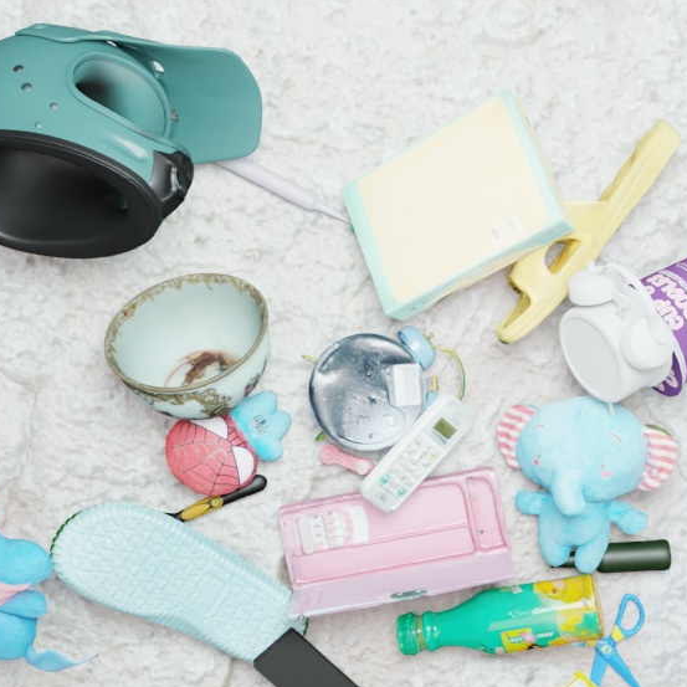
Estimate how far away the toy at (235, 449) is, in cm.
115.4
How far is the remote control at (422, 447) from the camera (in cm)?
112.3
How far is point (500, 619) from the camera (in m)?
1.138
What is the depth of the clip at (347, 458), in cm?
117.7
